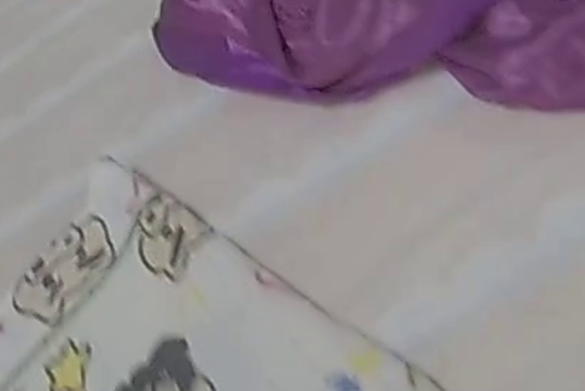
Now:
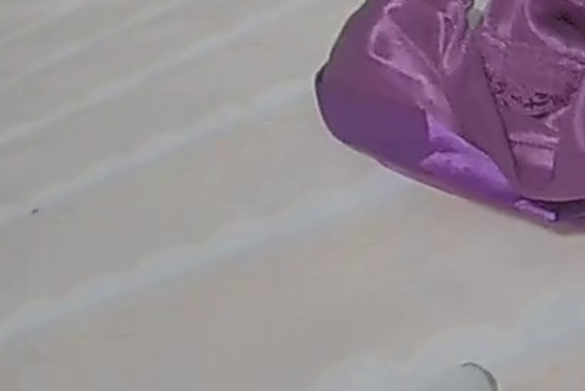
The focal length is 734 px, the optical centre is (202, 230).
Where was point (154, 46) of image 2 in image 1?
[31, 22]
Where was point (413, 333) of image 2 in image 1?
[234, 194]
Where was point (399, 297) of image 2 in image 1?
[224, 173]
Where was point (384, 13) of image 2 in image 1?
out of view
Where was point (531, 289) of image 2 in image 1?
[310, 148]
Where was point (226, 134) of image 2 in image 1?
[95, 83]
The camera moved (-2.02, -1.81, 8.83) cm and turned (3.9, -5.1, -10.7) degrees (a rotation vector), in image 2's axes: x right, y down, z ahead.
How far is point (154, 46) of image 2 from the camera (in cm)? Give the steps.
In image 1: (31, 22)
Lens distortion: too large to triangulate
Depth ≈ 40.4 cm
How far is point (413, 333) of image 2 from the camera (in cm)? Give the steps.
In image 1: (234, 194)
Lens distortion: too large to triangulate
Depth ≈ 20.0 cm
